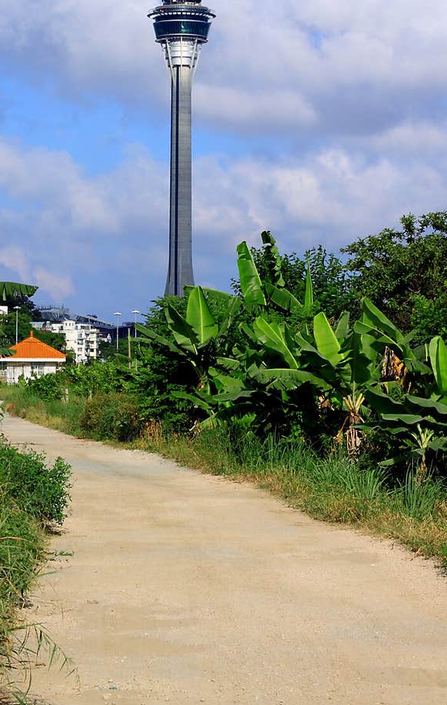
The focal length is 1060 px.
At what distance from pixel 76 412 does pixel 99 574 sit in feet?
61.8

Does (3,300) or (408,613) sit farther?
(3,300)

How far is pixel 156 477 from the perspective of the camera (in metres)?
15.9

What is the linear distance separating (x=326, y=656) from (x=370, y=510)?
15.1ft

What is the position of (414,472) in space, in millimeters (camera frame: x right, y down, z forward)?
(2137, 1342, 12022)

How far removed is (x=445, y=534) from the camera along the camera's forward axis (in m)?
9.81

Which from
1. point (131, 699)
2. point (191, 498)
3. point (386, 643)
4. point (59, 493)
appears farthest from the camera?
point (191, 498)

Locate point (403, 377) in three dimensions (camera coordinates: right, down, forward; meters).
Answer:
(2.27, 0.32, 13.49)

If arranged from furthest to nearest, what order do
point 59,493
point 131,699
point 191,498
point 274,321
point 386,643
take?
1. point 274,321
2. point 191,498
3. point 59,493
4. point 386,643
5. point 131,699

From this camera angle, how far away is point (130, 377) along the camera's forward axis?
25817mm

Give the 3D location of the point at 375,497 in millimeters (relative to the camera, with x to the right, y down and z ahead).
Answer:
(1642, 1567, 11648)

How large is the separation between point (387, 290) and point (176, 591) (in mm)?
23920

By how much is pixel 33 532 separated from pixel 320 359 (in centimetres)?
558

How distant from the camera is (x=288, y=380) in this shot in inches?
568

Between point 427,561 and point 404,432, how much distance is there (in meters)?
2.81

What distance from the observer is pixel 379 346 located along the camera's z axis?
13.5 metres

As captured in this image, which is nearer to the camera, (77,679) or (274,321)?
(77,679)

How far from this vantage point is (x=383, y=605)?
26.5 feet

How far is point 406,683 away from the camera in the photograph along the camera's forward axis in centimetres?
624

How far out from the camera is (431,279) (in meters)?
30.4

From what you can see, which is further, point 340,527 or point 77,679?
point 340,527

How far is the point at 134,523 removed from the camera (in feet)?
38.4

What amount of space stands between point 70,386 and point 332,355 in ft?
71.5
